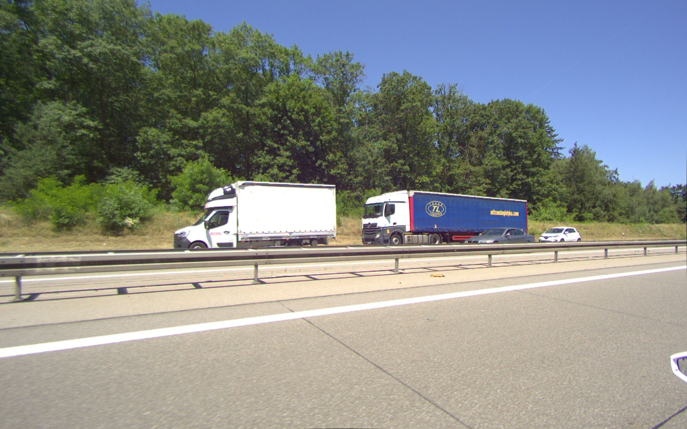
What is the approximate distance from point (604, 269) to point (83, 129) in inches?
1655

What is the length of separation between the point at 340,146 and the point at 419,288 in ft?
141

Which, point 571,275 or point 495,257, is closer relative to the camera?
point 571,275

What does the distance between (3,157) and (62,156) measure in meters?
4.34

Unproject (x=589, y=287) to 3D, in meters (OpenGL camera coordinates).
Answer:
(5.34, -1.49, -7.73)

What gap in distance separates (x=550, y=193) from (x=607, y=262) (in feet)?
205

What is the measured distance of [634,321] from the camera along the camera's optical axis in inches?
208

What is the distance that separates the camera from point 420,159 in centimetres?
5274

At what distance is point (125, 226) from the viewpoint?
79.5 feet

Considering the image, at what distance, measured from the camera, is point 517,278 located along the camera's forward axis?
8745 millimetres

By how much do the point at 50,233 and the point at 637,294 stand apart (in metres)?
28.5

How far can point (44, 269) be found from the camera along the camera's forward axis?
19.0 feet

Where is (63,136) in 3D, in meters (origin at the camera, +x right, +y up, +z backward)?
(-28.48, 7.84, -35.53)

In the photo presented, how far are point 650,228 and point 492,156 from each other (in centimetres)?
3431

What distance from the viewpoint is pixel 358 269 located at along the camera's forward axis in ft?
32.0

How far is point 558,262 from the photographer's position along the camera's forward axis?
12.3 meters

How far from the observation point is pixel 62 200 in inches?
872

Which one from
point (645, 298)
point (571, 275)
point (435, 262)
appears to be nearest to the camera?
point (645, 298)

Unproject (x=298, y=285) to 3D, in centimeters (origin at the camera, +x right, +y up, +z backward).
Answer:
(-101, -140, -753)

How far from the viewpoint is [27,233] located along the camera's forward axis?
21.4 meters

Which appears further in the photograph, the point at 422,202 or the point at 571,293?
the point at 422,202

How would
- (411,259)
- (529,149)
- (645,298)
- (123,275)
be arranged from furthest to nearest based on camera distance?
1. (529,149)
2. (411,259)
3. (123,275)
4. (645,298)

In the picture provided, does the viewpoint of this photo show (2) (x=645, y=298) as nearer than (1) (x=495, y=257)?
Yes
